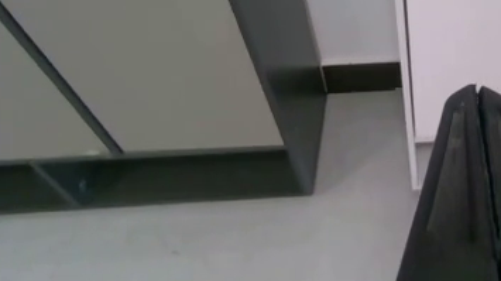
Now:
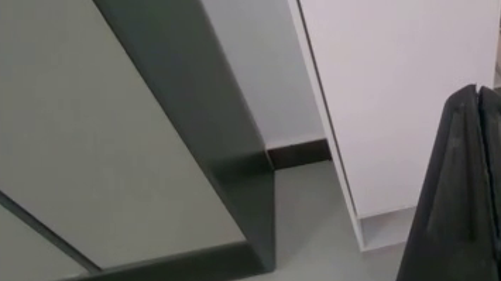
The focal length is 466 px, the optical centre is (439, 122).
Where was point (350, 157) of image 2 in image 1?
[422, 47]
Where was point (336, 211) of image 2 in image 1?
[391, 143]
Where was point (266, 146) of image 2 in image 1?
[321, 62]
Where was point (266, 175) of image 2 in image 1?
[317, 96]
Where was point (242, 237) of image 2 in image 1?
[281, 141]
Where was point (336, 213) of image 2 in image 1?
[390, 146]
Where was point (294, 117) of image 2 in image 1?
[358, 31]
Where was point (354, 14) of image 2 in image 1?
out of view
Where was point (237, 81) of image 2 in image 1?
out of view
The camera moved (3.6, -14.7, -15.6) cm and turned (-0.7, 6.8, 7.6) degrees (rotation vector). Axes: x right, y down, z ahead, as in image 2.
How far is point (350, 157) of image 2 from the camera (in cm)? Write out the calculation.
Match in image 1: (422, 47)
Lens distortion: small
Without the rotation = (422, 47) rotated by (0.7, -6.8, -7.6) degrees = (356, 47)
Disparity in y = 47 - 157 = -110 px
Pixels from centre = 47 - 122 = -75 px
Depth = (focal length * move down - pixels from centre * move ahead) / disparity = (466 * (-14.7) - (-75) * (-15.6)) / (-110) = (-6850.2 - 1170) / (-110) = -8020.2 / (-110) = 72.9 cm
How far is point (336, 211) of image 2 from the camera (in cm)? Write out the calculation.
Match in image 1: (391, 143)
Lens distortion: small
Without the rotation = (391, 143) rotated by (0.7, -6.8, -7.6) degrees = (337, 148)
Disparity in y = 148 - 211 = -63 px
Pixels from centre = 148 - 122 = 26 px
Depth = (focal length * move down - pixels from centre * move ahead) / disparity = (466 * (-14.7) - 26 * (-15.6)) / (-63) = (-6850.2 - (-405.6)) / (-63) = -6444.6 / (-63) = 102.3 cm
